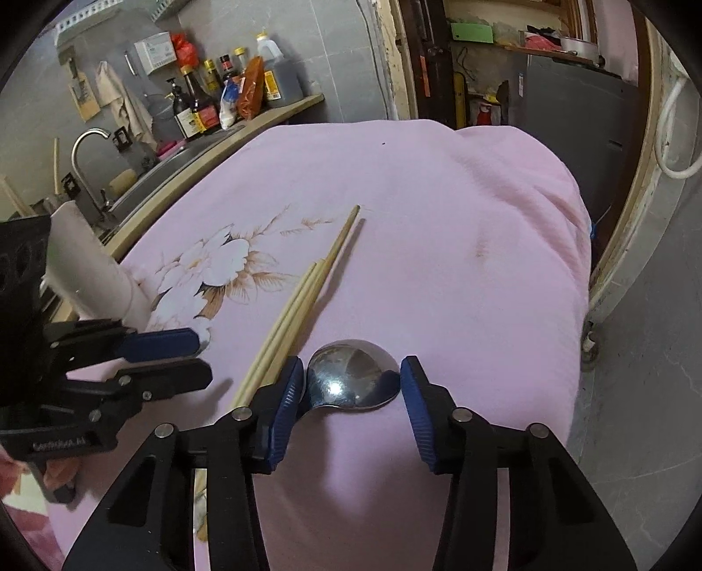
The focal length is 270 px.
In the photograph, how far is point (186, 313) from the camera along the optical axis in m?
0.18

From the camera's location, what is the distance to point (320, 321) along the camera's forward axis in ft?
0.50

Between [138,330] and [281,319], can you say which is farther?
[138,330]

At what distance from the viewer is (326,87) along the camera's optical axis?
0.61 m

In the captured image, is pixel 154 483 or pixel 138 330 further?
pixel 138 330

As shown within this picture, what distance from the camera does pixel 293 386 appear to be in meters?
0.10

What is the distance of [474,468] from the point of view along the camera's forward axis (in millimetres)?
54

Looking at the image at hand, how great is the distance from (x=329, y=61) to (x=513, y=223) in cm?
71.6

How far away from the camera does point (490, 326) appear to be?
12.3cm

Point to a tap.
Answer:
[74, 158]

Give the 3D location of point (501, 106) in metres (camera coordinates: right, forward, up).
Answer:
(0.896, 1.105, 1.094)

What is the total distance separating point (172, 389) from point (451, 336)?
0.470ft

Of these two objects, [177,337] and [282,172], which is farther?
[282,172]

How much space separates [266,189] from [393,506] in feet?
0.96

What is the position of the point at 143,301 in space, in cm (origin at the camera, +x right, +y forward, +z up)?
(-18.9, 19.7, -0.8)

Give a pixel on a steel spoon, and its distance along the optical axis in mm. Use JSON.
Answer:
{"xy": [351, 380], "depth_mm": 114}

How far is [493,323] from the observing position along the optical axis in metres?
0.12

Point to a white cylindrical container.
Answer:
[87, 272]

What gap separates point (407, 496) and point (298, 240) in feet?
0.60

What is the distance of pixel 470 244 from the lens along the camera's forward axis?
0.16 m
